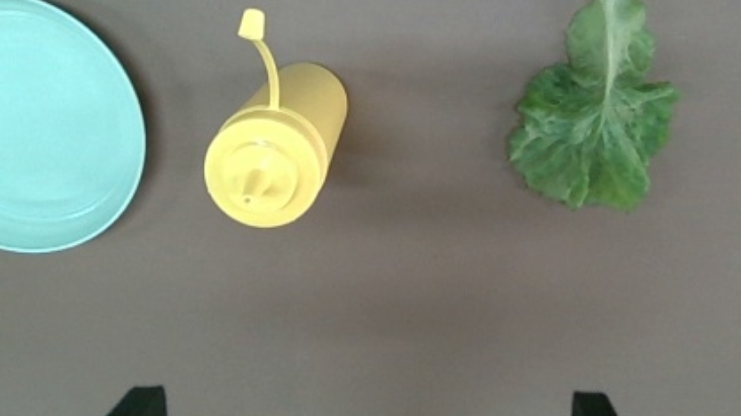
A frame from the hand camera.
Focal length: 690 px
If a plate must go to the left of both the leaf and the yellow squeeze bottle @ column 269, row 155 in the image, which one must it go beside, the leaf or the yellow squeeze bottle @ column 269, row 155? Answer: the yellow squeeze bottle
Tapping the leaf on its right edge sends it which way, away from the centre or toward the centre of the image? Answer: toward the centre
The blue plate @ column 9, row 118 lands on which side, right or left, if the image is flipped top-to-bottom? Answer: left
